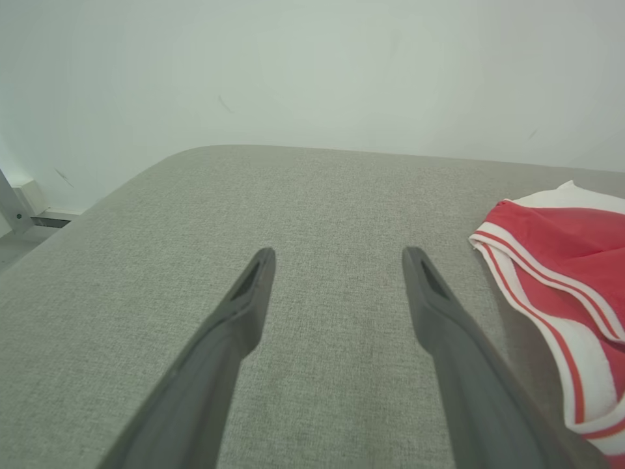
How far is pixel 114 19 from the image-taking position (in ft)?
1.962

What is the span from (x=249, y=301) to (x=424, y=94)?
577 mm

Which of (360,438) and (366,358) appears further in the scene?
(366,358)

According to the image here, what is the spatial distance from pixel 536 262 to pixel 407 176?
0.591 ft

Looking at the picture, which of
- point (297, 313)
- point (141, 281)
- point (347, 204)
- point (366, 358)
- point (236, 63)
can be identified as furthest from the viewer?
point (236, 63)

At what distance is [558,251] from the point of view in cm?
22.6

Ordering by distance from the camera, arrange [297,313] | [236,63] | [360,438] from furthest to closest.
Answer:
[236,63]
[297,313]
[360,438]

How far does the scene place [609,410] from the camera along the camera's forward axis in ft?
0.396

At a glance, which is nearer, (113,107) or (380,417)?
(380,417)

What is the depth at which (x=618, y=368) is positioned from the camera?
0.126m

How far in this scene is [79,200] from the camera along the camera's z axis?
0.849 metres

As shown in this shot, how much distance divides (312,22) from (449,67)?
24.1 centimetres

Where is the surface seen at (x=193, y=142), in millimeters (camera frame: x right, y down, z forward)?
(-249, -192, 692)

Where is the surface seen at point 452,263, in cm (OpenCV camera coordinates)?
(10.8, 2.2, 23.7)

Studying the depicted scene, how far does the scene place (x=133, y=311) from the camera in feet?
0.742

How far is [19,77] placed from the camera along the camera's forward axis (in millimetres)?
702

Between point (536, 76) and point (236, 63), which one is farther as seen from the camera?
point (236, 63)

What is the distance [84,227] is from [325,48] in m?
0.456

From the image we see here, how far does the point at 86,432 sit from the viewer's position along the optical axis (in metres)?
0.165

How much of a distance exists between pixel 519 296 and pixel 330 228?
0.154 metres

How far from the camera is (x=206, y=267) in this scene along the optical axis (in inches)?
10.00

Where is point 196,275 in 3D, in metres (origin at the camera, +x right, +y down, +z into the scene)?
(-0.089, 0.031, 0.249)

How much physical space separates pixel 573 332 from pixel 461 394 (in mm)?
130
